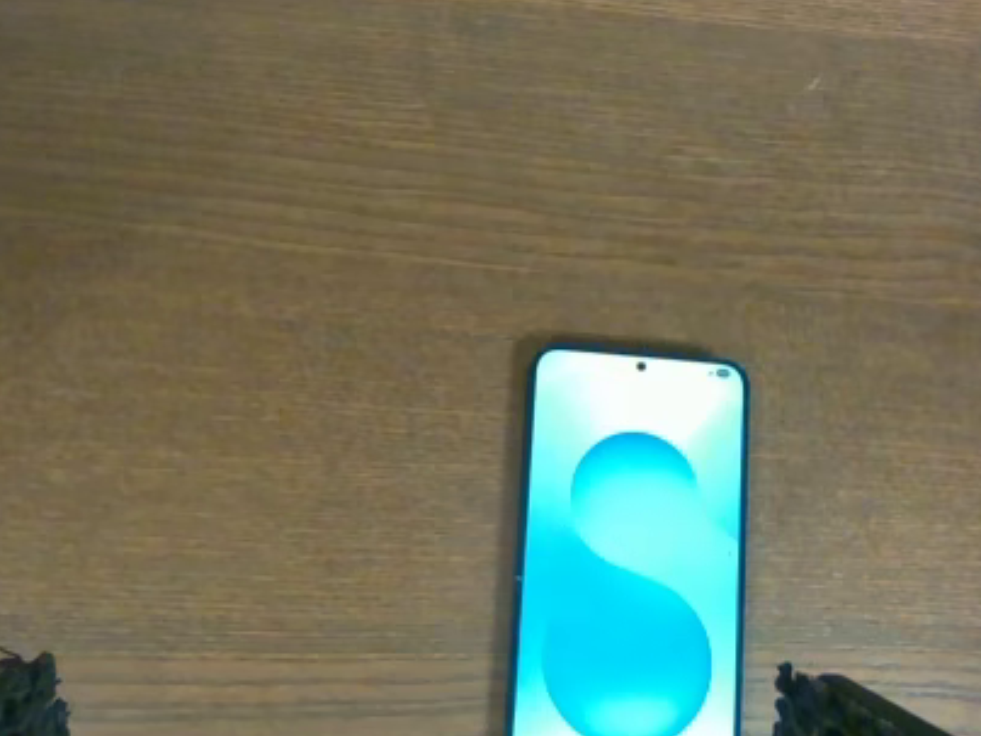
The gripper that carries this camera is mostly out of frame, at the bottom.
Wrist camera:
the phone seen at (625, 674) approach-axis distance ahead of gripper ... 125 mm
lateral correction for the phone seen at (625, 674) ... right
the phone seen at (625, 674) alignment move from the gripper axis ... right by 62 mm, down by 112 mm
